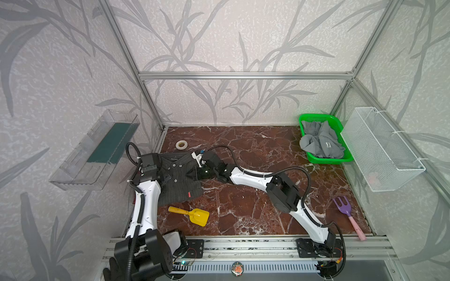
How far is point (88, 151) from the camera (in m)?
0.669
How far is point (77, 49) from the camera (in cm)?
62.5
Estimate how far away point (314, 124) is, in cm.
119.1
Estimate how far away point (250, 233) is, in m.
0.805
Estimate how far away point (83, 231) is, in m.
0.654
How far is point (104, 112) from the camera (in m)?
0.773
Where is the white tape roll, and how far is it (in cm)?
(182, 144), 113.2 cm
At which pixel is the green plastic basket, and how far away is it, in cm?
(323, 142), 104.8 cm
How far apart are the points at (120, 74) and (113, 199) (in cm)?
60.8
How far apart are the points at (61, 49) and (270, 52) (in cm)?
83.9
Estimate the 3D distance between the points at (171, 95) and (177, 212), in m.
0.697
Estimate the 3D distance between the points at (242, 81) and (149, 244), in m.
0.899
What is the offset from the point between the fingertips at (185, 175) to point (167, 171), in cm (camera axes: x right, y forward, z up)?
-8.8, -1.2, 2.0
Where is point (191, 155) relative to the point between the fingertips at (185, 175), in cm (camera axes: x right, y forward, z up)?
3.2, -1.2, 10.0
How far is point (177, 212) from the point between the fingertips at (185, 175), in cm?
18.5
